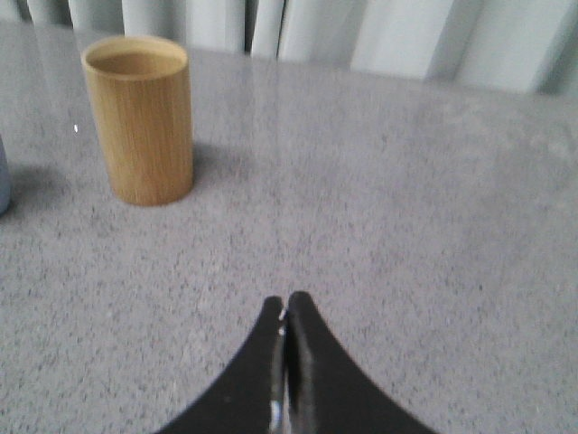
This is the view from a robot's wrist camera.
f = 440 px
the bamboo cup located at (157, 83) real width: 7.7 cm
